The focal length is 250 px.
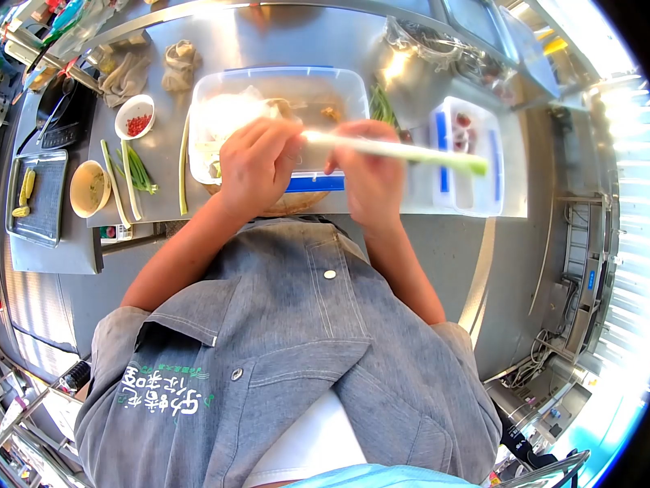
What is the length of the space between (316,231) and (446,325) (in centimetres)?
24.4

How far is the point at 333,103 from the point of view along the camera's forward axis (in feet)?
1.887

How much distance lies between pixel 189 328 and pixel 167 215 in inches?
22.59

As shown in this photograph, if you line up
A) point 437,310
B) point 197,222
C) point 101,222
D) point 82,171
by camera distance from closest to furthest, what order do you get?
point 197,222 → point 437,310 → point 82,171 → point 101,222

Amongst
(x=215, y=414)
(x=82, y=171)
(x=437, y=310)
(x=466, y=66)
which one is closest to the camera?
(x=215, y=414)

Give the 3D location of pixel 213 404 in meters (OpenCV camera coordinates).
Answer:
(-0.086, 0.131, 0.157)

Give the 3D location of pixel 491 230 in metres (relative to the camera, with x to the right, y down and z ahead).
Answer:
(1.389, -0.107, 1.736)

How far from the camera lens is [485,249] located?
1.745 m

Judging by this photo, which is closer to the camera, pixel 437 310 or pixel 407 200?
pixel 437 310

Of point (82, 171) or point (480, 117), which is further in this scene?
point (480, 117)

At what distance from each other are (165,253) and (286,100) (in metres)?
0.454

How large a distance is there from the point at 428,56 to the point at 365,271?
77.7 centimetres

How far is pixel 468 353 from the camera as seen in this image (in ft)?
1.038

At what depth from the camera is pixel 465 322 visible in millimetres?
1745

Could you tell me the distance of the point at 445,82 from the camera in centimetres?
74.8

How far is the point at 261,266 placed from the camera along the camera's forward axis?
0.939 ft

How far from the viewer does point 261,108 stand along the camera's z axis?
0.462 metres

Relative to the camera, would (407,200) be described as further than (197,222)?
Yes

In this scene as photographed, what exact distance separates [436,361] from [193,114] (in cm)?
58.7

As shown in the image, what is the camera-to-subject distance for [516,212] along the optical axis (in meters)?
0.831

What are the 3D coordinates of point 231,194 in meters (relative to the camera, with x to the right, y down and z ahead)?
(-0.105, -0.057, 0.266)

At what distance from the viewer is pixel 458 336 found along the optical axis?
1.074ft

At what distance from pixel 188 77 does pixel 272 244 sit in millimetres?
654
